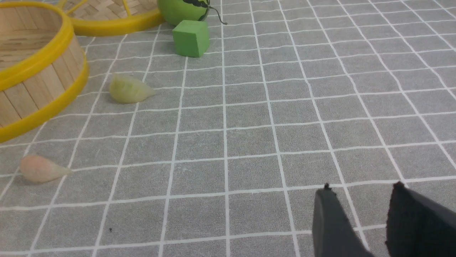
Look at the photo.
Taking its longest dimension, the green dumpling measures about 1.9 inches.
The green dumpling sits 13.9 inches from the camera.
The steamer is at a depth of 13.1 inches.
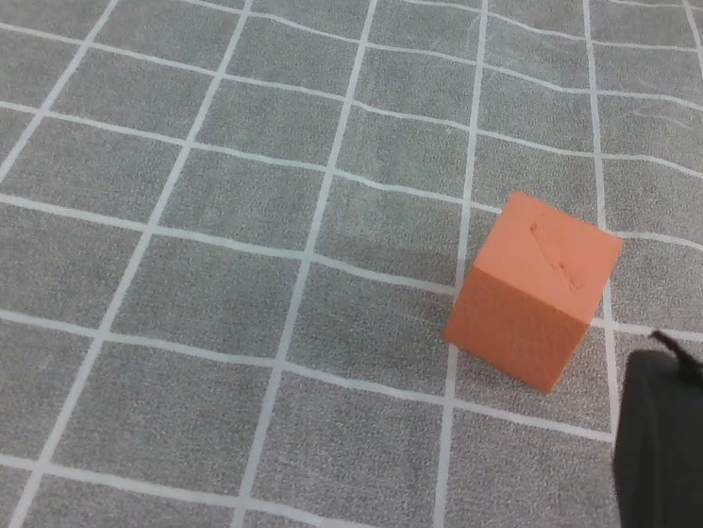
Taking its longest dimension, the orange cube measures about 1.9 inches.
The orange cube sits 8.9 inches from the camera.
